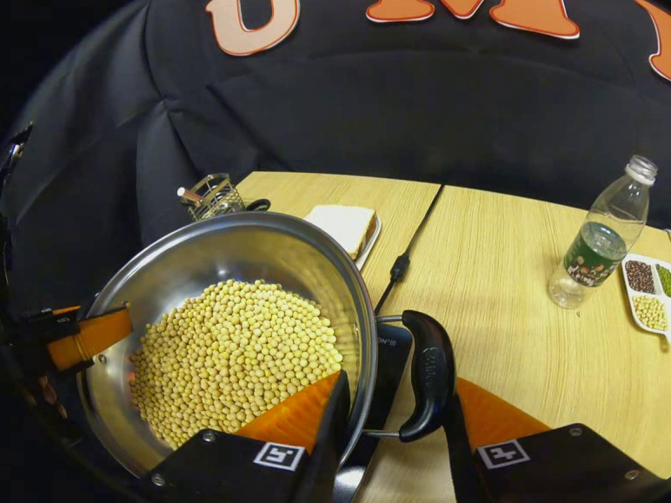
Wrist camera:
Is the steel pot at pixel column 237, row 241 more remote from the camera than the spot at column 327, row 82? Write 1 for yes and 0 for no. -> 0
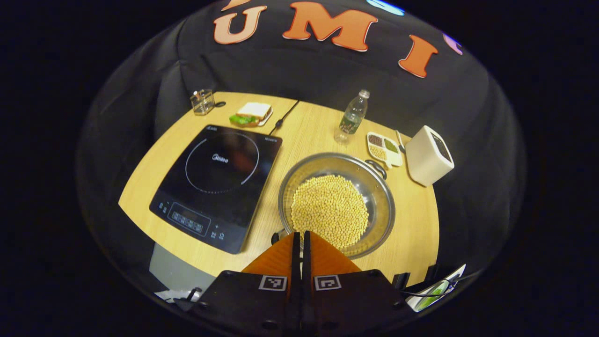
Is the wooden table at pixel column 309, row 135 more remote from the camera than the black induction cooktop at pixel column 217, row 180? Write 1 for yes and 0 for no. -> 1
